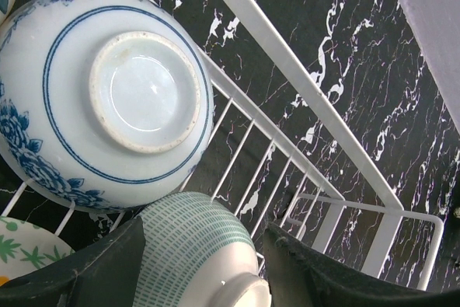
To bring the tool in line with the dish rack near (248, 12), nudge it right.
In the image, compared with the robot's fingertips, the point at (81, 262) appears lower.
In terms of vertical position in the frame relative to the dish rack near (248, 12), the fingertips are further down.
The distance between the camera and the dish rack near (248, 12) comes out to 14.2 cm.
